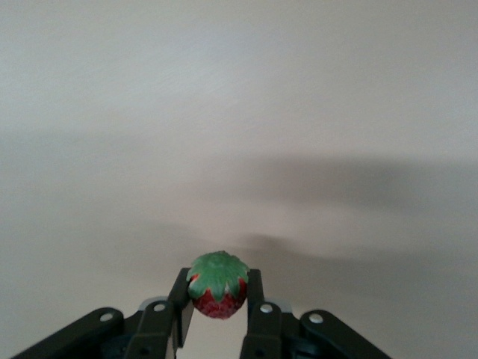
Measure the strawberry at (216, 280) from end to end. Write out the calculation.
Real span ≈ 3.0 cm
Edge pixels: (213, 317), (220, 251)
Apparent span = √((220 − 213)² + (317 − 251)²) = 66 px
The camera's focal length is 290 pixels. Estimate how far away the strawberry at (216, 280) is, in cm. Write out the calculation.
Distance from the camera = focal length × real span / apparent span = 290 × 3.0 / 66 = 13.2 cm
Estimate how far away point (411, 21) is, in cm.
16.6
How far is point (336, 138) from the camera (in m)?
0.18
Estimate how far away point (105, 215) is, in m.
0.22
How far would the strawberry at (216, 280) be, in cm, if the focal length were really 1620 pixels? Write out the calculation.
Distance from the camera = focal length × real span / apparent span = 1620 × 3.0 / 66 = 73.6 cm
